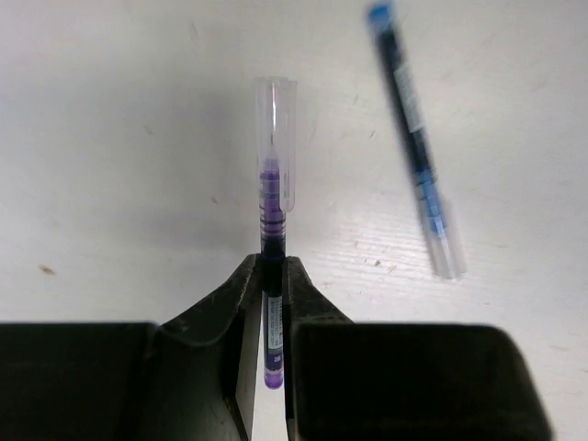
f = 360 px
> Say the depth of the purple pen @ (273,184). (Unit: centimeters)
14.2 centimeters
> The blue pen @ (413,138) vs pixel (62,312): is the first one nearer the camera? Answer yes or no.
Yes
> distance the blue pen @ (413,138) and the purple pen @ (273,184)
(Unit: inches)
3.1 inches
